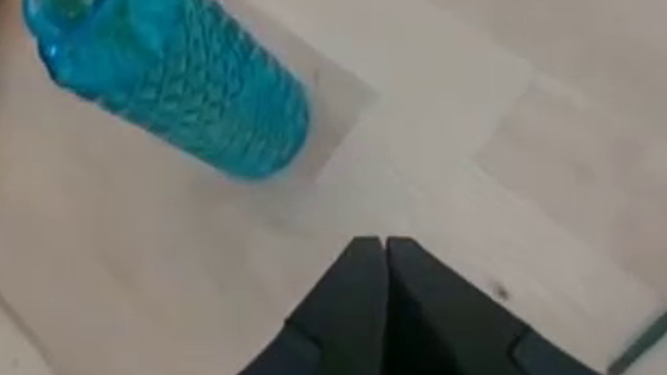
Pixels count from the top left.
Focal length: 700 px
Camera-to-spot at pixel column 57, row 324 range?
13 inches.
I need the actual distance from the spot at pixel column 57, row 324 to the spot at pixel column 503, row 185, not the on-screen one.
8 inches.
Pick the nearer of the spot at pixel column 484, row 191 and the spot at pixel column 81, row 209.
The spot at pixel column 484, row 191.
